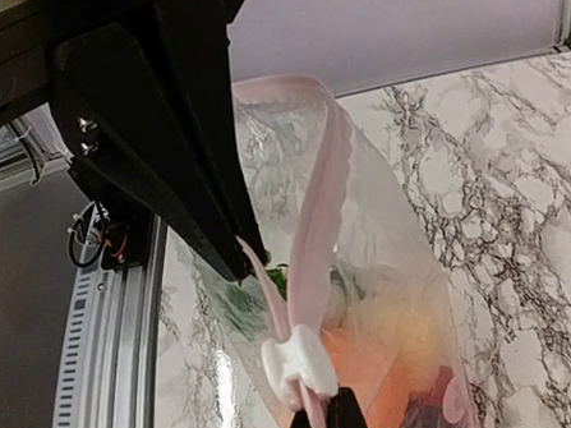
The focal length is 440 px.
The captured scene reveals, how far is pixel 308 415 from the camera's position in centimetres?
8.2

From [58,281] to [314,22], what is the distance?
532mm

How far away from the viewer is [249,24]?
2.017 feet

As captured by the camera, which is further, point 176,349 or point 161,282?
point 161,282

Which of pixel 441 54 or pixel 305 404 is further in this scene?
pixel 441 54

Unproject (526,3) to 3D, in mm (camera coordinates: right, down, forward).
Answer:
(407, -355, 609)

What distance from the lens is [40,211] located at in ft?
2.227

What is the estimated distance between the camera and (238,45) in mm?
636

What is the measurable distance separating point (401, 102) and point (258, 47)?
233mm

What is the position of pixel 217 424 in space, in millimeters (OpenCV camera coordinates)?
(-67, 203, 390)

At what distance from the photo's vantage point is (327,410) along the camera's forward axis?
0.083 meters

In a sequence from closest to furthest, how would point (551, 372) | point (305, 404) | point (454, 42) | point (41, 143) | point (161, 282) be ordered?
point (305, 404) < point (551, 372) < point (161, 282) < point (454, 42) < point (41, 143)

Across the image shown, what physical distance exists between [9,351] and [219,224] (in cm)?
56.0

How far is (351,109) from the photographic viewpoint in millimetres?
638

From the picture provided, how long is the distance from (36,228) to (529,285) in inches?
27.88

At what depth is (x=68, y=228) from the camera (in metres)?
0.631

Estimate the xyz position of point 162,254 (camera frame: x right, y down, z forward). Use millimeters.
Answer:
(-156, 53, 547)

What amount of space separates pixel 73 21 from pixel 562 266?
0.463 m

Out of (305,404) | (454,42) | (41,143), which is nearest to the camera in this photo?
(305,404)

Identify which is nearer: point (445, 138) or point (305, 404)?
point (305, 404)

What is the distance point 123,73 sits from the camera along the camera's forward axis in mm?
98

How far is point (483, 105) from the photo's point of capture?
57.2 centimetres

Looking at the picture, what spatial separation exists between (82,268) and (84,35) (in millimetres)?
544
